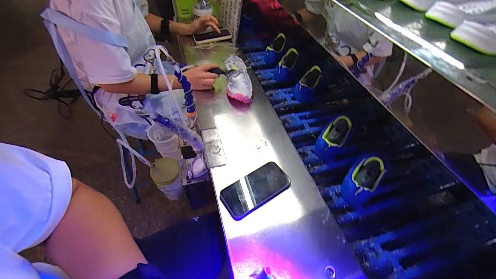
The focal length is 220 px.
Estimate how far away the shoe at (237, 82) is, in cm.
79.1
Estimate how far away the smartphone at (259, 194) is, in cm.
52.7
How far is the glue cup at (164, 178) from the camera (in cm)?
64.3
